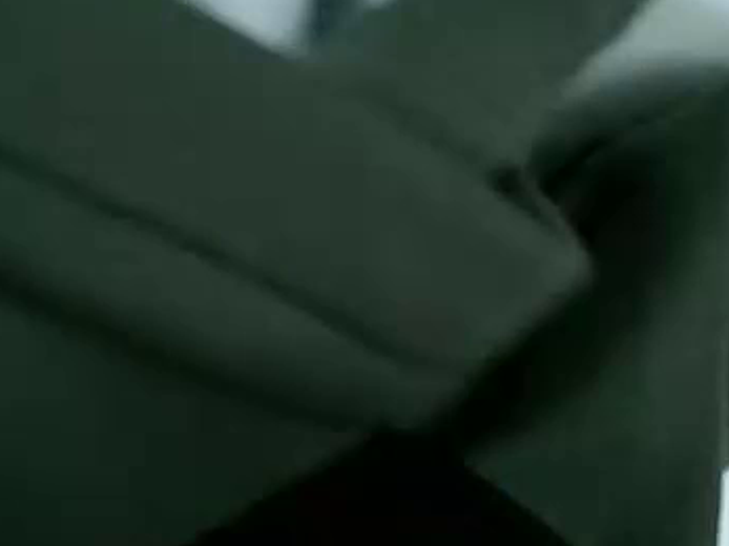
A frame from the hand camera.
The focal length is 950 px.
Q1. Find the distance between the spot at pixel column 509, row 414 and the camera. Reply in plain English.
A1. The depth at the spot at pixel column 509, row 414 is 12.6 cm.

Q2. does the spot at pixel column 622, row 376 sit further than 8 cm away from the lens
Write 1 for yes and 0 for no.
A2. 1

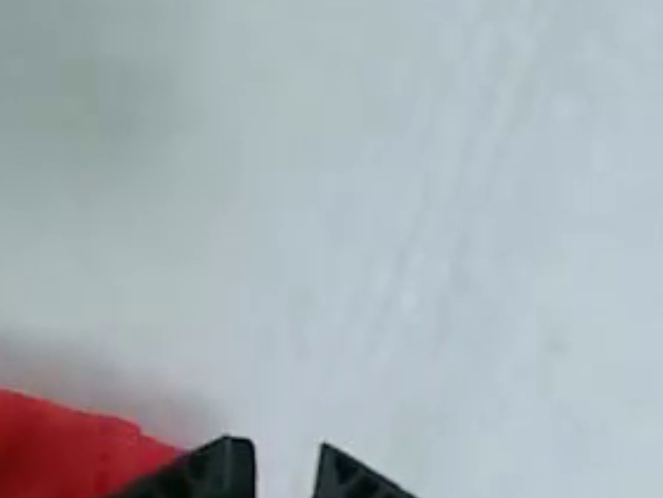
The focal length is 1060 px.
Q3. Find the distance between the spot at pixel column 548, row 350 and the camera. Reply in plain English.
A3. The depth at the spot at pixel column 548, row 350 is 18.1 cm.

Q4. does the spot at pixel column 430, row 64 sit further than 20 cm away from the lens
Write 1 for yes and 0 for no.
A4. 0

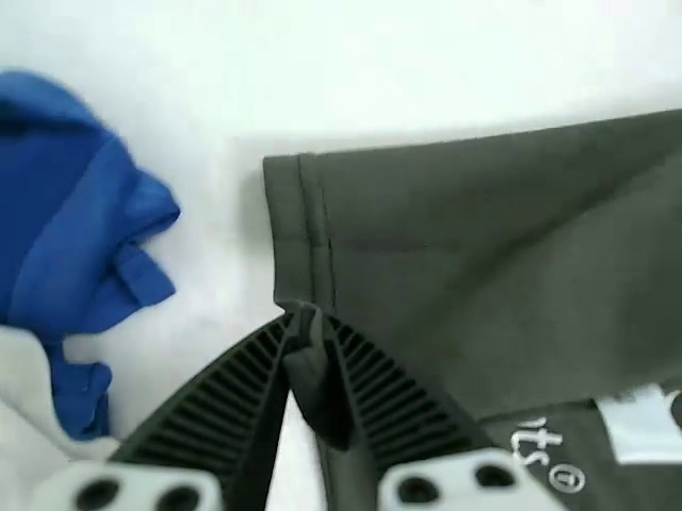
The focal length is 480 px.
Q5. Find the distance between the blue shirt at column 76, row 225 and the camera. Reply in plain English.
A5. The depth at the blue shirt at column 76, row 225 is 14.9 cm.

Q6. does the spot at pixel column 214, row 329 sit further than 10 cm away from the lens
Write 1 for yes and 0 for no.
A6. 1

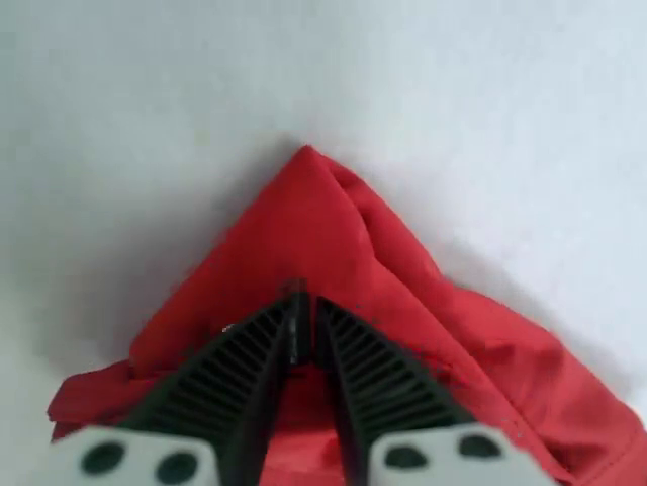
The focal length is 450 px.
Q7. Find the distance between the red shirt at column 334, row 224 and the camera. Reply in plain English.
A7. The depth at the red shirt at column 334, row 224 is 13.5 cm.

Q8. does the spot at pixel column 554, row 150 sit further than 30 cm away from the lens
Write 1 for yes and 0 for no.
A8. 0

